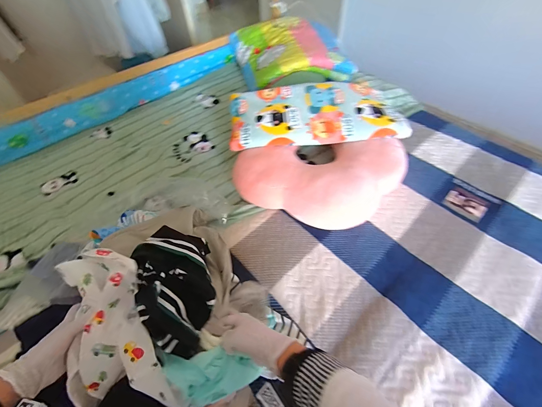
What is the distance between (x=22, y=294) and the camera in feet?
2.06

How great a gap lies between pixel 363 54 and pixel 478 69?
80.1cm

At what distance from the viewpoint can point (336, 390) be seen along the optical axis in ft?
1.02

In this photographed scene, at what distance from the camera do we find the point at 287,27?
119.7 cm

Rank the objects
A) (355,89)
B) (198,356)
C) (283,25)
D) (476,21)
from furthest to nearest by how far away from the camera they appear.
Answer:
(476,21) > (283,25) > (355,89) > (198,356)

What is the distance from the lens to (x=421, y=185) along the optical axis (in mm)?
796

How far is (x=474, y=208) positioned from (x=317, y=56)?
0.78m

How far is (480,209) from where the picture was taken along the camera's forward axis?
733 mm

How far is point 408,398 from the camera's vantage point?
1.600 ft

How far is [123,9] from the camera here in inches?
52.53

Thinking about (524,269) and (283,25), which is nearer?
(524,269)

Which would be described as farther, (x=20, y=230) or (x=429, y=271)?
(x=20, y=230)

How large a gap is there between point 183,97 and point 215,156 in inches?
17.87

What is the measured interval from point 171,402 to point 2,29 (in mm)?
1834

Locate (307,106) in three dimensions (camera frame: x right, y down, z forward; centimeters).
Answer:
(11.7, -30.7, 84.5)

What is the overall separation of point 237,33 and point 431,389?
145.7cm

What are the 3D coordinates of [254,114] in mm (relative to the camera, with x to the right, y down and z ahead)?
(-53, -283, 842)

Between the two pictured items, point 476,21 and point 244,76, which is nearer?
point 244,76

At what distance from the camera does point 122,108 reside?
1.11 meters

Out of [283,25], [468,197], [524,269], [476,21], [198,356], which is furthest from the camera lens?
[476,21]

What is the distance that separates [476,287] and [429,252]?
11.6cm

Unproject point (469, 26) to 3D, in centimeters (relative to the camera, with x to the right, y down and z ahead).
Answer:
(130.3, -116.0, 174.6)

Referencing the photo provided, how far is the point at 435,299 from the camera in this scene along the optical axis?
59.8 centimetres
